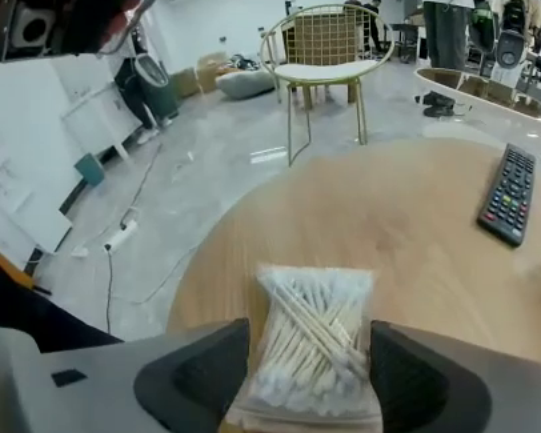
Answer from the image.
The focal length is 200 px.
I need to know which of the round light wooden table near [415, 237] and the white seat near [320, 56] is farther from the camera.

the white seat

Need to know the nearer one: the spot at [288, 252] or the spot at [211, 84].

the spot at [288, 252]

closer one? the spot at [295, 244] / the spot at [189, 197]

the spot at [295, 244]

How much farther than the spot at [415, 271] is the spot at [297, 123] from the camera?

135.5 centimeters

Is distance camera to the spot at [316, 115] smaller than 90 centimeters? Write 1 for yes and 0 for no.

0

Please determine how far apart the white seat near [320, 56] and the round light wooden table near [415, 237] are.

177.1 centimeters

